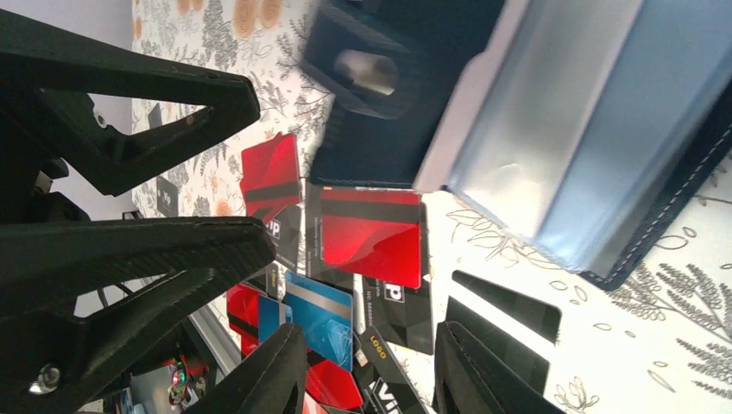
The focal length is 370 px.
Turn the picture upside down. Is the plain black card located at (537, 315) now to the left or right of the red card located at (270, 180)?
Left
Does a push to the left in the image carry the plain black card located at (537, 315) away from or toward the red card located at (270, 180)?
Toward
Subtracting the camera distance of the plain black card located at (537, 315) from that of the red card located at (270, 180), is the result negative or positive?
Positive
